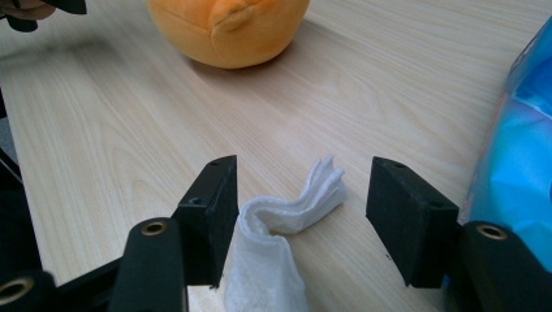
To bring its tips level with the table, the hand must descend 6.4 cm.
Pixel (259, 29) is 4.9 cm above the table.
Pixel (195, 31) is 5.6 cm above the table.
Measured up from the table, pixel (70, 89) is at 0.0 cm.
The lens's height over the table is 15.8 cm.
